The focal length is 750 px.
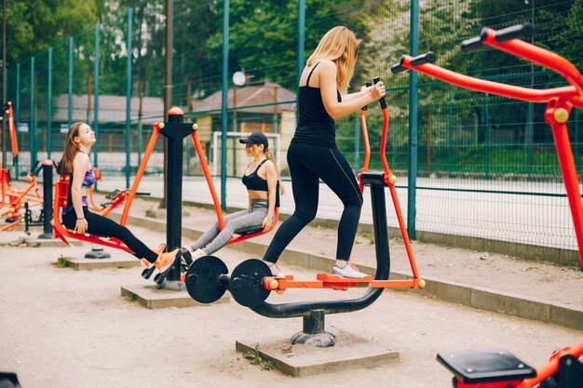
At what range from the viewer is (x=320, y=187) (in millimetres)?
13602

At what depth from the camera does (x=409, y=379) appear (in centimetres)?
433

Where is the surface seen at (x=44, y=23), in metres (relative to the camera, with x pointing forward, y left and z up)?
(43.81, 14.43, 9.95)

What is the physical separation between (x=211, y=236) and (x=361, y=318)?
1957 millimetres

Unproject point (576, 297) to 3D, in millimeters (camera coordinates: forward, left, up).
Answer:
(6152, -2332, -847)

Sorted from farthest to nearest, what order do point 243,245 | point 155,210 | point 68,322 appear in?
point 155,210, point 243,245, point 68,322

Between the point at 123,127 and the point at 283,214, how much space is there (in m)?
21.1

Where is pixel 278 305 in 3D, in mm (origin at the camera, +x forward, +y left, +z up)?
(4652, 78, -693)

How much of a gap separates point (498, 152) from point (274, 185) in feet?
14.3

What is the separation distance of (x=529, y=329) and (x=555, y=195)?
2.49 metres

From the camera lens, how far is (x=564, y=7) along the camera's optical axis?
7.91m

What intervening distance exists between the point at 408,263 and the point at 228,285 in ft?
13.2

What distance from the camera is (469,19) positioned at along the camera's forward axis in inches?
369

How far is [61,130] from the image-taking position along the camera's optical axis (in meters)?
28.6

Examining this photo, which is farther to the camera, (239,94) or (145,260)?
(239,94)

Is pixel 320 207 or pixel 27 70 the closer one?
pixel 320 207

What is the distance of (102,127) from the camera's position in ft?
104

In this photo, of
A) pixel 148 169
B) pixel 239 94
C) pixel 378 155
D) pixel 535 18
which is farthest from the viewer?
pixel 148 169

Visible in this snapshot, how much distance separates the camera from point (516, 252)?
7922mm

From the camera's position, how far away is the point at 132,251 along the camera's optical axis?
22.0 feet

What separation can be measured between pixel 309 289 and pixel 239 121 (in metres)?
16.0

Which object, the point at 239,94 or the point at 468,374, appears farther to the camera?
the point at 239,94

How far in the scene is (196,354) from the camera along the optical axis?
4.89 m
